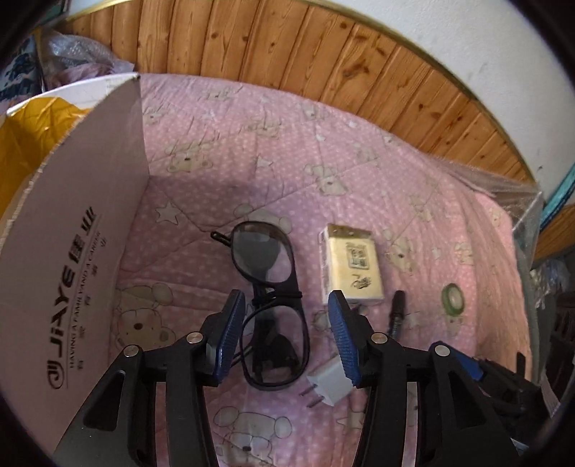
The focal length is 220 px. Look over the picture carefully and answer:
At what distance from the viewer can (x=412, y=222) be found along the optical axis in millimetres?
290

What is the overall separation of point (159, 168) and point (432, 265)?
367mm

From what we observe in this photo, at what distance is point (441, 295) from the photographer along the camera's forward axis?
23.5 cm

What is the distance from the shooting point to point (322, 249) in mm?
208

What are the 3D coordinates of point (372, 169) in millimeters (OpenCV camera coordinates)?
(143, -110, 326)

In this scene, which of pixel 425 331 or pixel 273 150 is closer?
pixel 425 331

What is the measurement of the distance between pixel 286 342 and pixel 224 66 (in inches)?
19.57

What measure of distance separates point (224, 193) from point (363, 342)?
0.190 metres

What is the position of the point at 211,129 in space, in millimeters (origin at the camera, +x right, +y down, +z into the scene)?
(-100, -149, 268)

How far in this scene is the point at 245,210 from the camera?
0.215m

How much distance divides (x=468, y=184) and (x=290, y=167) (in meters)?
0.578

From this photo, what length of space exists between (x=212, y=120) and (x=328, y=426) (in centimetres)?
38.6

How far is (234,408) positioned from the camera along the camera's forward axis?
12.3 centimetres

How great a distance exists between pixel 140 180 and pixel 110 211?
67 millimetres

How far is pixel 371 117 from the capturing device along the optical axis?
422mm

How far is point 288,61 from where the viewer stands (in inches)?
13.38

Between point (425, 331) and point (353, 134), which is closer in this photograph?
point (425, 331)

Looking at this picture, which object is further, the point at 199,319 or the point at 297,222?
the point at 297,222

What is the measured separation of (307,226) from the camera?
22.6 cm

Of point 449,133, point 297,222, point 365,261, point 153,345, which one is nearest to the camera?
point 153,345

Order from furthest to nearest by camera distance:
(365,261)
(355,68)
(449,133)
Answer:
1. (449,133)
2. (355,68)
3. (365,261)

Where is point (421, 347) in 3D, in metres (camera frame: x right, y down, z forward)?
(0.152, 0.120, 0.189)

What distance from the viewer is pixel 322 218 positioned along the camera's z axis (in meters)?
0.237
